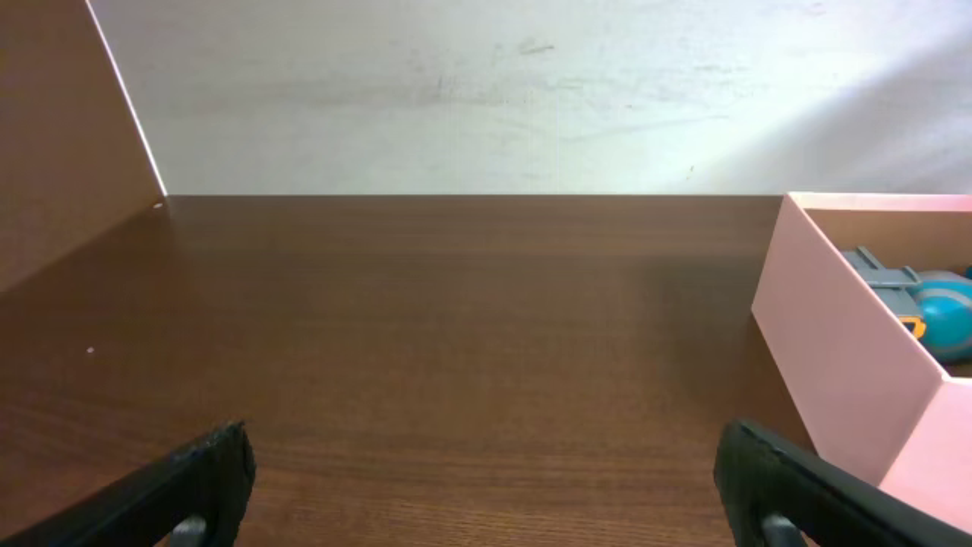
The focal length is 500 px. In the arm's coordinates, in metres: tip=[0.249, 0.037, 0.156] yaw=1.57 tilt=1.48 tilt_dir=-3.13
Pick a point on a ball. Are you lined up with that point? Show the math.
Ball: pixel (943, 294)
Where the gripper would land if lowered vertically: below the picture
Error right in the picture: about 0.283 m
Error up in the picture: about 0.196 m
Picture right, in the arm's axes = (cos(yaw), sin(yaw)) = (cos(1.57), sin(1.57)) = (0.001, 1.000)
Picture up, in the arm's axes = (-sin(yaw), cos(yaw)) = (-1.000, 0.001)
Move = error right * picture right + error up * picture up = 0.283 * (0.001, 1.000) + 0.196 * (-1.000, 0.001) = (-0.196, 0.283) m
Goal = tip + move = (0.249, 0.037) + (-0.196, 0.283) = (0.053, 0.320) m
Length of the move = sqrt((-0.196)^2 + 0.283^2) = 0.344 m
Lined up (within 0.02 m)? 0.344 >= 0.02, so no
